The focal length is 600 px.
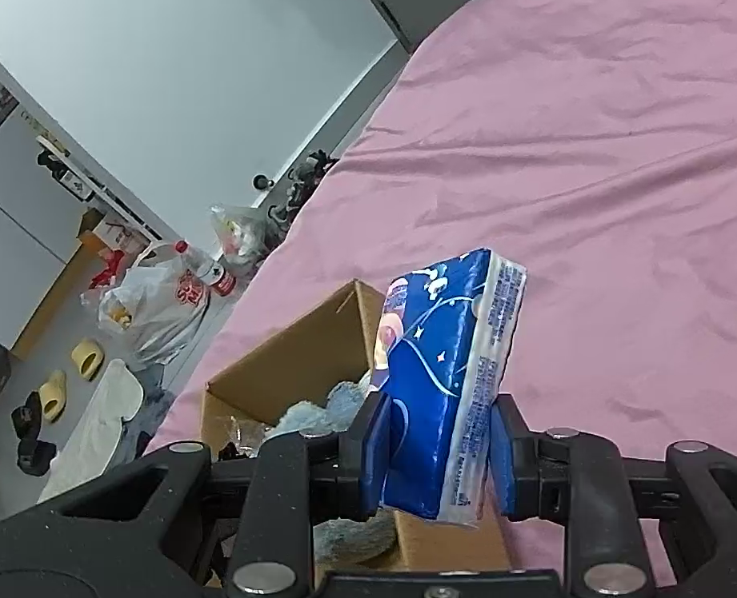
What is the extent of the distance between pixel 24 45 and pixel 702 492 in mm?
1498

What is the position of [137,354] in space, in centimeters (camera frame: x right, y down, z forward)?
(-62.9, 15.4, 153.3)

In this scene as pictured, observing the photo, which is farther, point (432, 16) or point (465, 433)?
point (432, 16)

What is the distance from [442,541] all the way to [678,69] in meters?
0.413

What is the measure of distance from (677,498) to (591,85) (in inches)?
18.76

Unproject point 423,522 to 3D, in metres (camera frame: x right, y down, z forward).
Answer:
(0.023, 0.101, 0.255)

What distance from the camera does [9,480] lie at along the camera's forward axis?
1.883 metres

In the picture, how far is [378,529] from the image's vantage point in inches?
12.62

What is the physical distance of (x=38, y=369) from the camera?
2.178 meters

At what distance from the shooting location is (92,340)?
6.196ft

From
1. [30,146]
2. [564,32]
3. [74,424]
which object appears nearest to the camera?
[564,32]

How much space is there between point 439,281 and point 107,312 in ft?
4.839

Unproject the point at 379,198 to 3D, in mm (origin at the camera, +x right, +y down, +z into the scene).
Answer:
(10, -97, 576)

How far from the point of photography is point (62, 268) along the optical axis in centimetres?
240.3

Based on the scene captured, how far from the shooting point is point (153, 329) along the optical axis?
151.1 cm

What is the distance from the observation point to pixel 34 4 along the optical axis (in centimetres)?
111.9

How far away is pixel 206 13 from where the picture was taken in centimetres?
138.6

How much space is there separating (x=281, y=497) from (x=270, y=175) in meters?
1.603

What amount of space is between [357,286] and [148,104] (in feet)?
4.074

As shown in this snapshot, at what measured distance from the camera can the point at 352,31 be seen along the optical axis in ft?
5.454

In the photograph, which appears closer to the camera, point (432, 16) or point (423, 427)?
point (423, 427)

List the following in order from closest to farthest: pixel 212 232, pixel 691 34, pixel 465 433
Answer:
pixel 465 433 → pixel 691 34 → pixel 212 232

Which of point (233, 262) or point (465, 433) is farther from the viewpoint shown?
point (233, 262)
